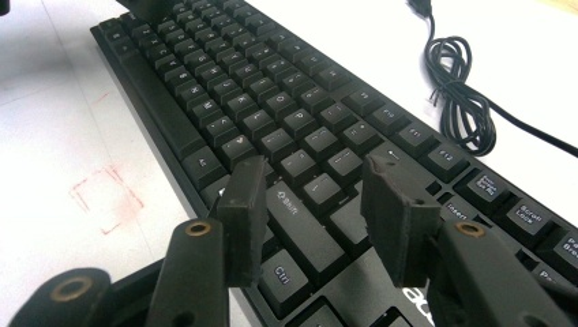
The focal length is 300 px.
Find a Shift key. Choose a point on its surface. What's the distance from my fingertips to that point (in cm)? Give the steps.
Where the fingertips would meet: at (311, 180), depth ≈ 11.2 cm
Shift key: at (315, 251), depth ≈ 12.3 cm
Ahead = object depth − fingertip depth = 12.3 − 11.2 = 1.1 cm
Right of the fingertips ≈ 0.2 cm
Down from the fingertips ≈ 3.0 cm
Distance = √(ahead² + right² + down²) = √(1.1² + 0.2² + 3.0²) = 3.2 cm
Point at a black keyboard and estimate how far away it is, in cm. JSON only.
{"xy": [239, 94], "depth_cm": 18.7}
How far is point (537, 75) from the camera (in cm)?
21.8
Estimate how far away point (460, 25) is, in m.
0.264
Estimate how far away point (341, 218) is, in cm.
13.0
